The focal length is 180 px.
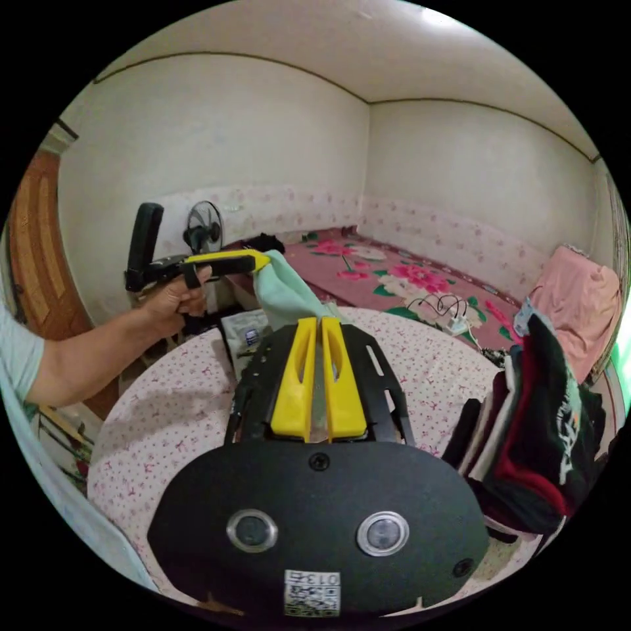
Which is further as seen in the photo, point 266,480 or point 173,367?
point 173,367

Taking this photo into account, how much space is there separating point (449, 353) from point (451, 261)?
1476mm

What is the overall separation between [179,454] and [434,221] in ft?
7.414

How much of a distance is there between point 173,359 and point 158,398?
0.445ft

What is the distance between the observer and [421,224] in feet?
5.150

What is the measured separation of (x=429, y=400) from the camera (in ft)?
1.245

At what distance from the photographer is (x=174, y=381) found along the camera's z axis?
1.255 ft

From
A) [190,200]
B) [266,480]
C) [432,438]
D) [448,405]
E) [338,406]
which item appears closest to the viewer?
[266,480]

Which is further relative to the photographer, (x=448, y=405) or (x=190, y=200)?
(x=190, y=200)

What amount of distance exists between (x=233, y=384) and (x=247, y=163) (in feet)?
5.456

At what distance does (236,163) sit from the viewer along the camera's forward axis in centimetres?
108.4

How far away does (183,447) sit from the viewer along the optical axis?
0.261 m

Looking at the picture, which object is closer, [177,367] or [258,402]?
[258,402]

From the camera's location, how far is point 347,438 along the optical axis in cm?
5.9

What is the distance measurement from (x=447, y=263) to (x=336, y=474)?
2047 millimetres

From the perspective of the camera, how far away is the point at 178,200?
3.225 feet

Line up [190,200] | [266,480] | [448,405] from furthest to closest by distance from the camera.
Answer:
[190,200] > [448,405] > [266,480]

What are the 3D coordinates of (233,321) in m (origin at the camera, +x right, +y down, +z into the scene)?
(-0.211, 0.001, 0.439)

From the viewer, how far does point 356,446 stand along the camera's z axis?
0.158 feet

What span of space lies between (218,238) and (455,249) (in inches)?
82.30

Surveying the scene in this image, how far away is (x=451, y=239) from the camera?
1385 millimetres

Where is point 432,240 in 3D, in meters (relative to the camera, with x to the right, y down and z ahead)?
(1.173, -0.805, 1.546)

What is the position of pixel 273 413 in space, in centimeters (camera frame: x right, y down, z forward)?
(-1.6, 3.5, 6.4)
